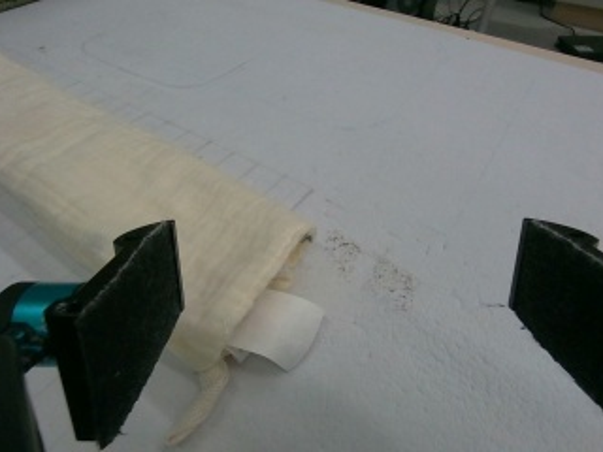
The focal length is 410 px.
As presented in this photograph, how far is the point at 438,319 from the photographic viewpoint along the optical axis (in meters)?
0.175

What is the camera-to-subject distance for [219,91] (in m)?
0.306

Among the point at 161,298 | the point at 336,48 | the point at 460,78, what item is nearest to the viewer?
the point at 161,298

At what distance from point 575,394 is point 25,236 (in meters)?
0.255

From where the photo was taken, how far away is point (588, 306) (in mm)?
75

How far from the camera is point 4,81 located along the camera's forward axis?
0.276 meters

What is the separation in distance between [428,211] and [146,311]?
0.567ft

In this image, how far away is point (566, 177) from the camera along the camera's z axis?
0.799ft

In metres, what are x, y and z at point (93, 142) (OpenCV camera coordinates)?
(-0.119, -0.048, 0.232)

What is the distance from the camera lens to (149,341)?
0.273 ft

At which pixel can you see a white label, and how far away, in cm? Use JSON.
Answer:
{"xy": [281, 330], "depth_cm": 16.8}

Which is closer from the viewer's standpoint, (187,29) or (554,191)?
(554,191)

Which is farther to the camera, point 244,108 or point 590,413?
point 244,108

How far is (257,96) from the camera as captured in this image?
301mm

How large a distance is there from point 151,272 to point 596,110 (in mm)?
339

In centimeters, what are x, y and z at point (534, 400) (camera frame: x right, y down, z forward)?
(8.8, 6.6, 15.3)

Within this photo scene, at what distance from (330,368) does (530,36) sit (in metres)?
2.373

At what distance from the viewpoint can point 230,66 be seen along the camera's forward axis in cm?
33.4
